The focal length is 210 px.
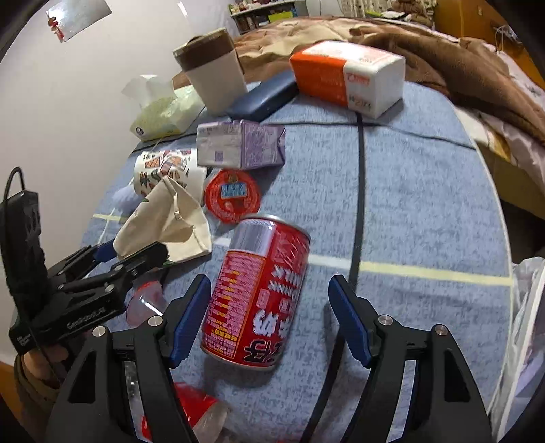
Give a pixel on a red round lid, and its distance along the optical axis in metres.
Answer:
(233, 196), 0.168 metres

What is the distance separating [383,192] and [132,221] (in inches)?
8.79

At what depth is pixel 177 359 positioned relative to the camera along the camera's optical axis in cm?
6.2

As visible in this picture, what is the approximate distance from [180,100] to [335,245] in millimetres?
322

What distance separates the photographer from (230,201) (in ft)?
0.551

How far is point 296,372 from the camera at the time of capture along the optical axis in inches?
4.44

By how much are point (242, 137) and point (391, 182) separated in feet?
0.421

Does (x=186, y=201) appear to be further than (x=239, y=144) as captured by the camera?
Yes

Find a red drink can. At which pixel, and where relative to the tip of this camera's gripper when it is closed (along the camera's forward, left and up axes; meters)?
(259,290), offset (-0.025, 0.005, 0.004)

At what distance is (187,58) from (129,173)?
0.706 ft

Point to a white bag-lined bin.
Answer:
(531, 307)

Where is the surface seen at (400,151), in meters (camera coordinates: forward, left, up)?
(0.166, -0.131, 0.073)

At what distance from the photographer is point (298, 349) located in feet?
0.396

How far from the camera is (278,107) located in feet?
0.833

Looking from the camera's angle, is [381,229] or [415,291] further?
[381,229]

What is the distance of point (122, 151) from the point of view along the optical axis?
1.014 m

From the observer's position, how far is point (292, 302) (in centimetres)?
11.5

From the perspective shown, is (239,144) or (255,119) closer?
(239,144)

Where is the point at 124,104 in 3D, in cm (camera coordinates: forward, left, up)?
(91.1, 87.9, 75.3)

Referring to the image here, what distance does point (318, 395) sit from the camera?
0.331 ft

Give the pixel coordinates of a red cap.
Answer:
(149, 288)
